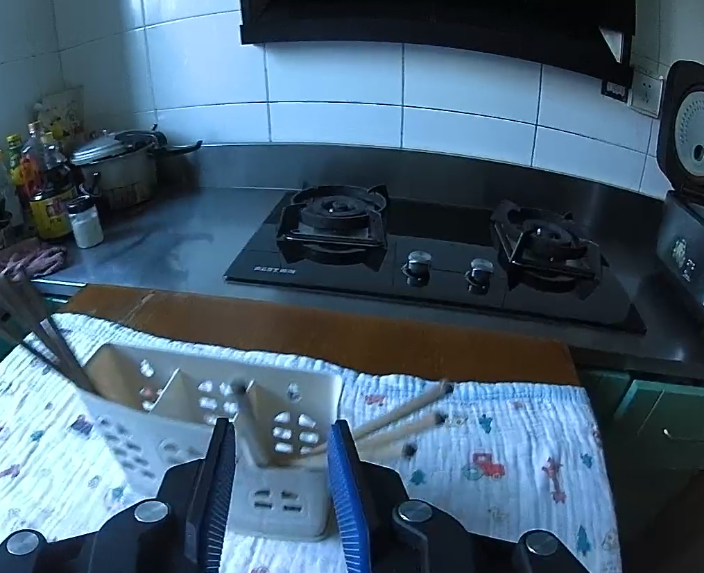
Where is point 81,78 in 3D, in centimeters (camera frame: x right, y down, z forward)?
(-75.8, -64.4, 97.1)

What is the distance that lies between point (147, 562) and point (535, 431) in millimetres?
448

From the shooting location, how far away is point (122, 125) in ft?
3.432

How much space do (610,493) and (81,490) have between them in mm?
538

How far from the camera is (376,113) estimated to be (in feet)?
3.181

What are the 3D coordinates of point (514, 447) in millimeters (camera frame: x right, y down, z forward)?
(175, 161, 402)

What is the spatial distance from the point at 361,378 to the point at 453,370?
0.118 m

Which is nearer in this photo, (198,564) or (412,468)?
(198,564)

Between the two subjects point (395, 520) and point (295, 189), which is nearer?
point (395, 520)

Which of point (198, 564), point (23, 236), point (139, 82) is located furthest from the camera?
point (139, 82)

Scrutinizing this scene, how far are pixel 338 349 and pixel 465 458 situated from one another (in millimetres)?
213

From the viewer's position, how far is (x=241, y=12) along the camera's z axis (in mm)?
864

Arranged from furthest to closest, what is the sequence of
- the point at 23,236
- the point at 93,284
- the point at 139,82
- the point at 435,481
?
the point at 139,82
the point at 23,236
the point at 93,284
the point at 435,481

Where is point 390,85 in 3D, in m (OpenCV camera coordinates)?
(0.106, -0.470, 0.930)

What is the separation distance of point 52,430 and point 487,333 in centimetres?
57.3

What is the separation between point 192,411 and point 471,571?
299 mm

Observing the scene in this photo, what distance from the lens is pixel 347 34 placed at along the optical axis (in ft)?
2.693

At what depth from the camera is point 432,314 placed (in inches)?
24.94

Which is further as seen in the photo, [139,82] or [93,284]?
[139,82]

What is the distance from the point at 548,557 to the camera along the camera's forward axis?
0.065 m

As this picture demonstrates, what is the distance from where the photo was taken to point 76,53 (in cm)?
92.5

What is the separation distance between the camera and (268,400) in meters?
0.302

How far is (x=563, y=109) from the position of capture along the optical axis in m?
0.881
